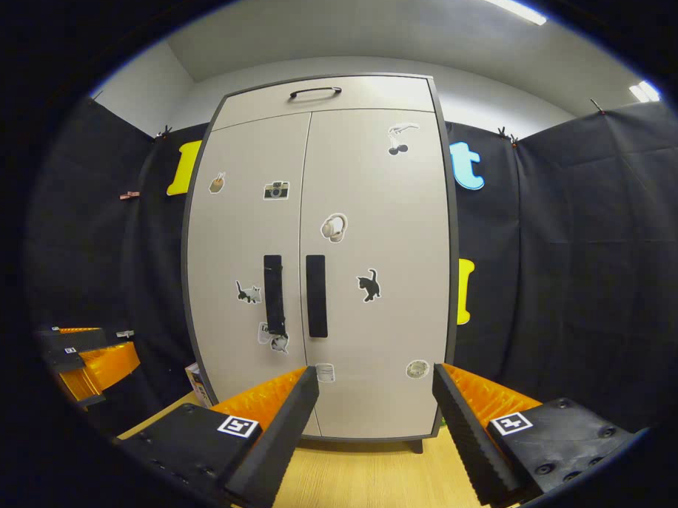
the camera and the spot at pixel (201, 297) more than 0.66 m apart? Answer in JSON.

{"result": false}

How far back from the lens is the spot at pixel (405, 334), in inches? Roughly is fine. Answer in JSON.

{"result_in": 15}

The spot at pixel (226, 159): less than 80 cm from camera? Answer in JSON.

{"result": true}

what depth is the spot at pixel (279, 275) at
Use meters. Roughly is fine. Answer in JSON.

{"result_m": 0.37}

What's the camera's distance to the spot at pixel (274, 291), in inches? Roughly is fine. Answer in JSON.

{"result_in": 14}

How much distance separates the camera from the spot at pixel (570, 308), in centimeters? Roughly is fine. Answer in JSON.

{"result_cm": 53}

